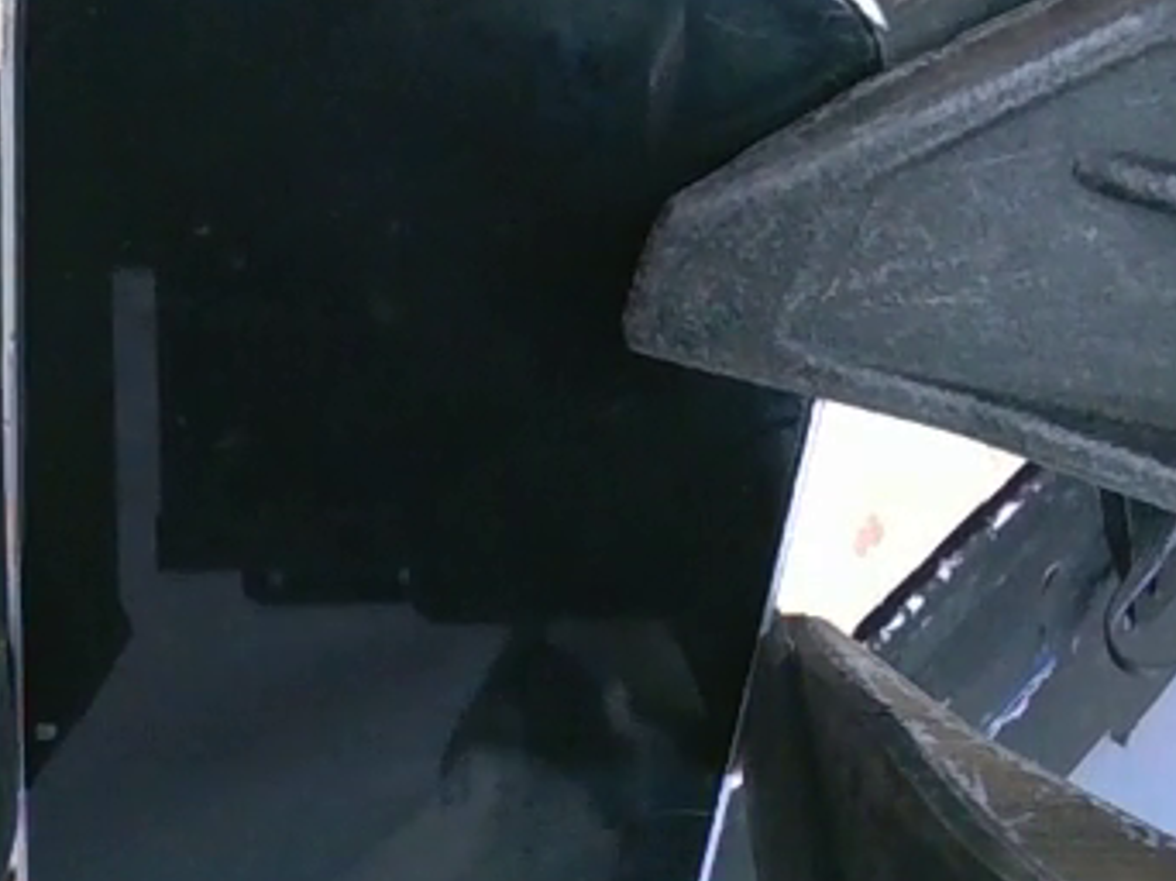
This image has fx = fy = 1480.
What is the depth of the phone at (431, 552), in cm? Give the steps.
Actual size: about 6.9 cm
Endpoints: (9, 509), (768, 588)
Size in pixels = sqrt((768 - 9)^2 + (588 - 509)^2) = 763 px
Depth = focal length * actual size / size in pixels = 1480 * 6.9 / 763 = 13.4 cm
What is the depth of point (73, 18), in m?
0.11
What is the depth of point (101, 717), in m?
0.14
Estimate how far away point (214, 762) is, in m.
0.14
